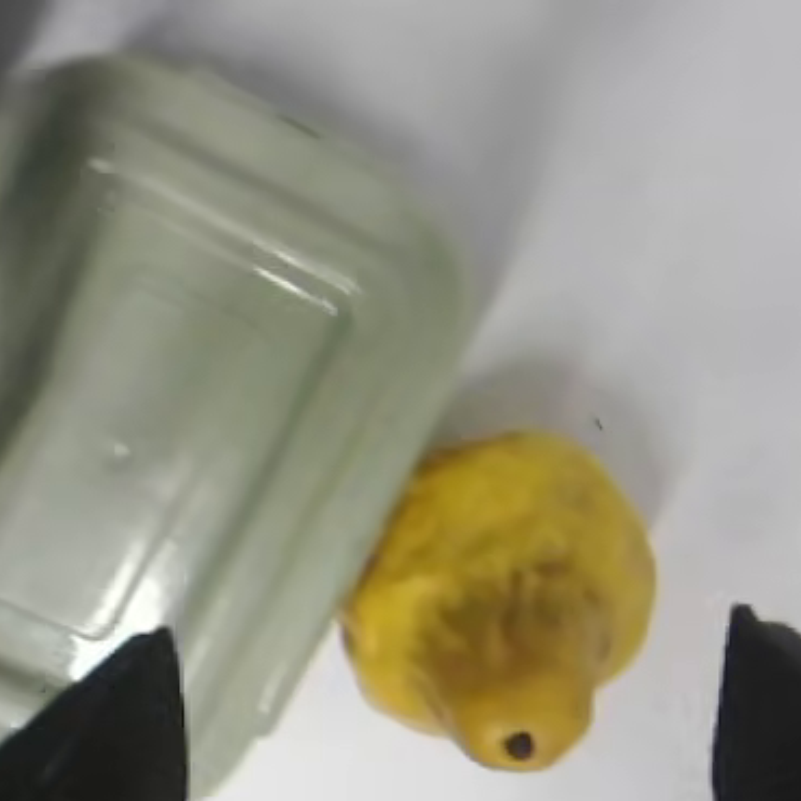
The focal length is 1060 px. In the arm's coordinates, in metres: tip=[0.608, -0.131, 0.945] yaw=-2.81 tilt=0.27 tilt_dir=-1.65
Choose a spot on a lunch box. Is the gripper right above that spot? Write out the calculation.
Lunch box: at (159, 477)
Spot straight below the gripper: (394, 521)
Gap right in the image ≈ -0.046 m
Gap up in the image ≈ 0.011 m
Image right, in the arm's axes = (cos(yaw), sin(yaw)) = (cos(-2.81), sin(-2.81)) = (-0.946, -0.326)
Image up, in the arm's axes = (-sin(yaw), cos(yaw)) = (0.326, -0.946)
Move = gap right · image right + gap up · image up = -0.046 · (-0.946, -0.326) + 0.011 · (0.326, -0.946) = (0.047, 0.005) m
Target = tip + move = (0.608, -0.131) + (0.047, 0.005) = (0.655, -0.126) m
Length of the move = √(0.047² + 0.005²) = 0.047 m
Lined up (within 0.02 m)? 0.047 ≥ 0.02, so no
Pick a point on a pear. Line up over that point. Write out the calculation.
Pear: at (505, 592)
Spot straight below the gripper: (394, 521)
Gap right in the image ≈ 0.021 m
Gap up in the image ≈ -0.013 m
Image right, in the arm's axes = (cos(yaw), sin(yaw)) = (cos(-2.81), sin(-2.81)) = (-0.946, -0.326)
Image up, in the arm's axes = (-sin(yaw), cos(yaw)) = (0.326, -0.946)
Move = gap right · image right + gap up · image up = 0.021 · (-0.946, -0.326) + (-0.013) · (0.326, -0.946) = (-0.024, 0.005) m
Target = tip + move = (0.608, -0.131) + (-0.024, 0.005) = (0.584, -0.126) m
Length of the move = √((-0.024)² + 0.005²) = 0.025 m
Lined up before the move (within 0.02 m)? 0.025 ≥ 0.02, so no
